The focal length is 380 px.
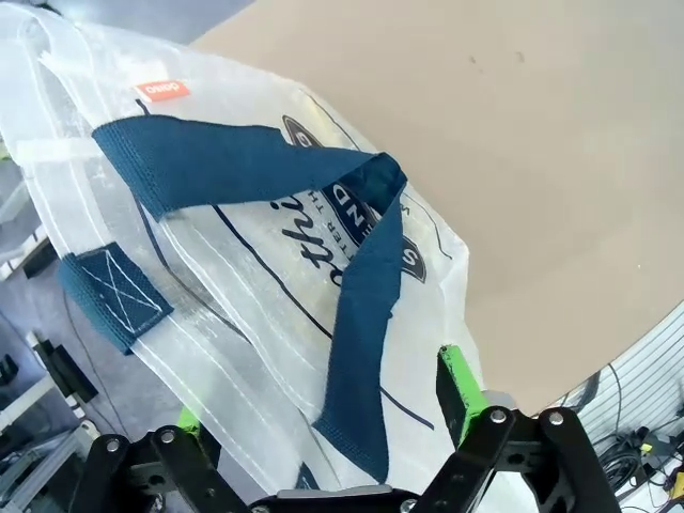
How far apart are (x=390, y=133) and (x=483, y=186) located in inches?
4.41

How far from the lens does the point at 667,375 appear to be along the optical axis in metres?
0.62

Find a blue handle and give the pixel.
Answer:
[363,311]

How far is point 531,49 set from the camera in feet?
1.12

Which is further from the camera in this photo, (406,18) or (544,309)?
(544,309)

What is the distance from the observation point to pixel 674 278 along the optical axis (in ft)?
1.35

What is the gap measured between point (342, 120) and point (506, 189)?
0.609 feet

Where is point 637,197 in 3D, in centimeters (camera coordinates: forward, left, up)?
(38.2, -36.0, 9.7)

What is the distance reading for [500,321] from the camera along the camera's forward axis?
0.42 m

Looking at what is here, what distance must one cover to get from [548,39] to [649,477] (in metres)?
1.04

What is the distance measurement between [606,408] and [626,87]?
0.62 meters

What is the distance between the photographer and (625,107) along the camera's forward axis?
0.35m

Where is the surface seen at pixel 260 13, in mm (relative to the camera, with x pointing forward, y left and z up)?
(333, 93, 273)

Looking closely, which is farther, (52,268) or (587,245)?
(52,268)

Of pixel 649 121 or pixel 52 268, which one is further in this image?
pixel 52 268

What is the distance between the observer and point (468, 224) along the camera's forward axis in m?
0.39

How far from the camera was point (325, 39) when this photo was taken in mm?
342

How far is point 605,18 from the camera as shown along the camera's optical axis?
1.064ft
